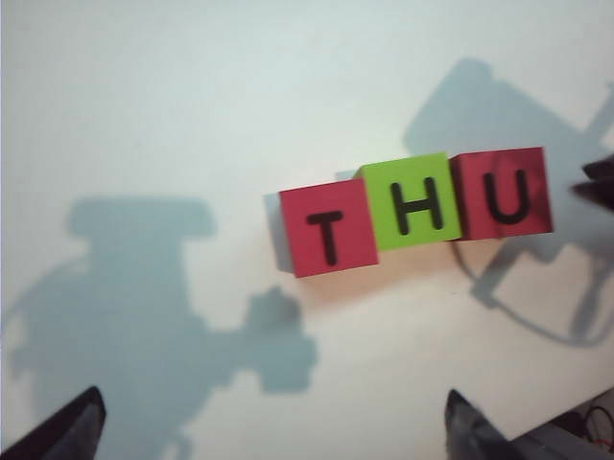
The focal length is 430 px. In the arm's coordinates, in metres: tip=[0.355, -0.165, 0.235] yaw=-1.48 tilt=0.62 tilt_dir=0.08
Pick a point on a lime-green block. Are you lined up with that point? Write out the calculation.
Lime-green block: at (410, 191)
Spot straight below the gripper: (297, 322)
Offset right in the picture ≈ 0.064 m
Offset up in the picture ≈ 0.081 m
Picture right, in the arm's axes = (cos(yaw), sin(yaw)) = (cos(-1.48), sin(-1.48)) = (0.091, -0.996)
Picture up, in the arm's axes = (-sin(yaw), cos(yaw)) = (0.996, 0.091)
Move = offset right × picture right + offset up × picture up = 0.064 × (0.091, -0.996) + 0.081 × (0.996, 0.091) = (0.086, -0.056) m
Target = tip + move = (0.355, -0.165) + (0.086, -0.056) = (0.441, -0.221) m
Distance to move = √(0.086² + (-0.056)²) = 0.103 m
Lined up (within 0.02 m)? 0.103 ≥ 0.02, so no
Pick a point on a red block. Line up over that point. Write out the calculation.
Red block: at (327, 218)
Spot straight below the gripper: (297, 322)
Offset right in the picture ≈ 0.017 m
Offset up in the picture ≈ 0.063 m
Picture right, in the arm's axes = (cos(yaw), sin(yaw)) = (cos(-1.48), sin(-1.48)) = (0.091, -0.996)
Picture up, in the arm's axes = (-sin(yaw), cos(yaw)) = (0.996, 0.091)
Move = offset right × picture right + offset up × picture up = 0.017 × (0.091, -0.996) + 0.063 × (0.996, 0.091) = (0.064, -0.011) m
Target = tip + move = (0.355, -0.165) + (0.064, -0.011) = (0.419, -0.176) m
Distance to move = √(0.064² + (-0.011)²) = 0.065 m
Lined up before moving (within 0.02 m)? 0.065 ≥ 0.02, so no
